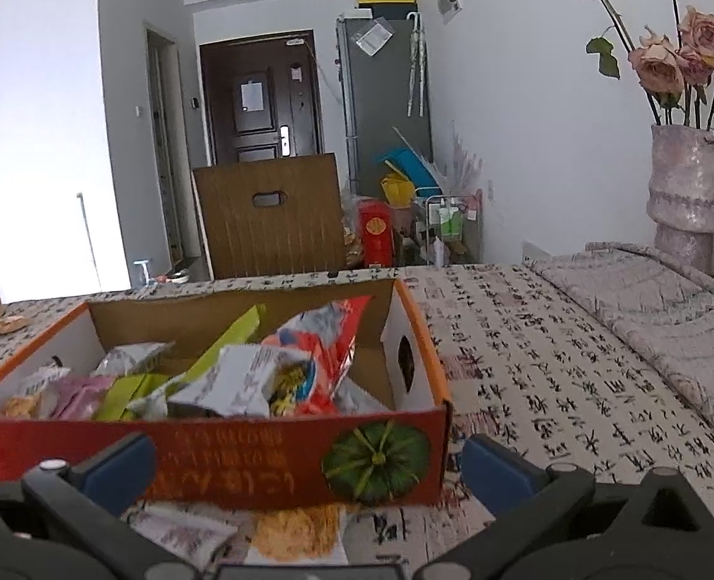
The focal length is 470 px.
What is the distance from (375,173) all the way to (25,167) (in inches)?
90.96

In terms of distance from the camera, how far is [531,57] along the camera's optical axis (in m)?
1.304

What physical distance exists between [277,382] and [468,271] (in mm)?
497

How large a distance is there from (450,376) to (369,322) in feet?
0.318

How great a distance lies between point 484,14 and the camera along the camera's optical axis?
161.3 centimetres

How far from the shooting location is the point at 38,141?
7.781ft

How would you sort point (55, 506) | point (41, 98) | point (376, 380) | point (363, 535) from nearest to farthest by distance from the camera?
point (55, 506), point (363, 535), point (376, 380), point (41, 98)

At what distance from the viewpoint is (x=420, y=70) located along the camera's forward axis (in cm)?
285.8

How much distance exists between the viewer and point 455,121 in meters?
2.347

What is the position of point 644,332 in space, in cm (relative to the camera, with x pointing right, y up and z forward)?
(30.5, -3.8, 43.1)

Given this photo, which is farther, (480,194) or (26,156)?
(26,156)

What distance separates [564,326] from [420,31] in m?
2.877

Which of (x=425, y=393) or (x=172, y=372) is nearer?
(x=425, y=393)

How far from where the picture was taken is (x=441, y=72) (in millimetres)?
2478

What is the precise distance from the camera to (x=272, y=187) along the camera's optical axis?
1237 millimetres

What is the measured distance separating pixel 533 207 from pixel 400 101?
176.1 centimetres

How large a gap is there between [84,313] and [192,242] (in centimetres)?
373.2

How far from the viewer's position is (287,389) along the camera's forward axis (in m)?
0.268

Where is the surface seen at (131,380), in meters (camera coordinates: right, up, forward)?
(-0.188, -0.074, 0.359)

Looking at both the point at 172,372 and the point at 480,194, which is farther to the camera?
the point at 480,194

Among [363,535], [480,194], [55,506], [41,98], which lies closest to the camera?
[55,506]

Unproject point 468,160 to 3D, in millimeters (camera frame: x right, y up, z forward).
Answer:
(546, 625, 2181)

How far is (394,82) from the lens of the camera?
2.884 meters
